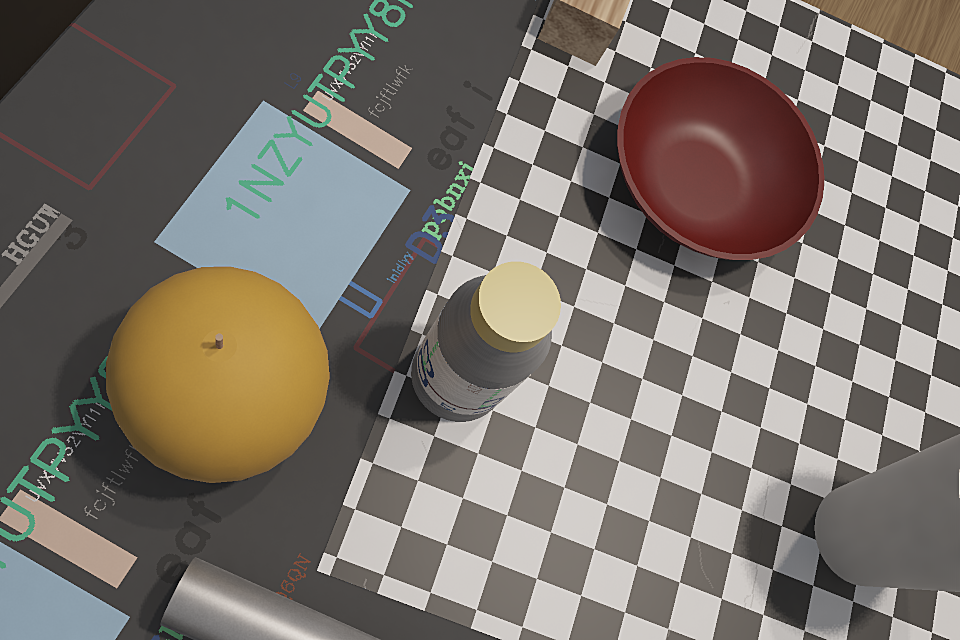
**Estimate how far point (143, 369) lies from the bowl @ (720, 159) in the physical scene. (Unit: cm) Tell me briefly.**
Around 30.7 centimeters, point to point.

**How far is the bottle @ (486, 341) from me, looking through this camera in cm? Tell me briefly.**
Estimated at 34.7 centimeters.

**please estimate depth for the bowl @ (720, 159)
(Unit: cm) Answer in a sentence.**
I'd say 49.9 centimeters.

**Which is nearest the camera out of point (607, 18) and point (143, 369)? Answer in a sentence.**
The nearer one is point (143, 369).

